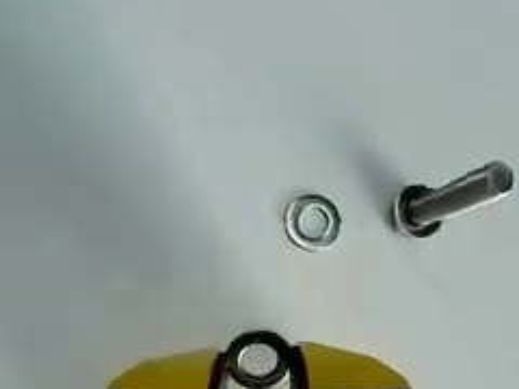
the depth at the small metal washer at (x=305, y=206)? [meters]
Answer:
0.160 m.
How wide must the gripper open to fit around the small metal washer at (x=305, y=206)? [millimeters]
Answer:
20 mm.
